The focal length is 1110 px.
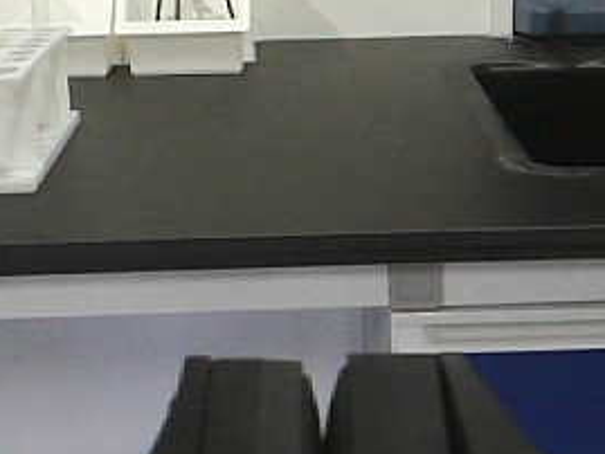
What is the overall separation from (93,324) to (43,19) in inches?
17.90

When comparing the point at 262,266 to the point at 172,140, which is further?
the point at 172,140

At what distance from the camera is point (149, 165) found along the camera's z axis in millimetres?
948

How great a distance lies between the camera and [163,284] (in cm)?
79.5

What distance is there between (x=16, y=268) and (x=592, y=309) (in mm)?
411

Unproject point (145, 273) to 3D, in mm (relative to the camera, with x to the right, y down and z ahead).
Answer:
(-110, 32, 790)

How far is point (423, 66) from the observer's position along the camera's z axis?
50.30 inches

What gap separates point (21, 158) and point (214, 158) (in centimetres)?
16.0

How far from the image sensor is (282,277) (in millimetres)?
797

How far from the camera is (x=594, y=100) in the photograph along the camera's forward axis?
1.27 meters

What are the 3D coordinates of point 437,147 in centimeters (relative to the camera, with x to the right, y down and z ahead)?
(11.8, -7.0, 97.1)

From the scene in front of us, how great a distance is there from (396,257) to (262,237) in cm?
9.6

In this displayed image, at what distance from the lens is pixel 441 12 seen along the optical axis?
1.47 metres

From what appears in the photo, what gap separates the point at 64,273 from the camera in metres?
0.79

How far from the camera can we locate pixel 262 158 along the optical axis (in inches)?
37.46

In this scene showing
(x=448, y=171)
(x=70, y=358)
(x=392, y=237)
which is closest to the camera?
(x=392, y=237)

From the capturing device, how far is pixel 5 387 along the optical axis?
1239 millimetres

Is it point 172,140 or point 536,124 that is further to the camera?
point 536,124

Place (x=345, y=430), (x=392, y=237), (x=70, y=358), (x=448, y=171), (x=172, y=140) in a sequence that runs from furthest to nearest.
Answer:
1. (x=70, y=358)
2. (x=172, y=140)
3. (x=448, y=171)
4. (x=392, y=237)
5. (x=345, y=430)

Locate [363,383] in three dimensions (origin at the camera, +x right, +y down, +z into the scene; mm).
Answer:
(6, 15, 109)

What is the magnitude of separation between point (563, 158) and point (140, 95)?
0.49m
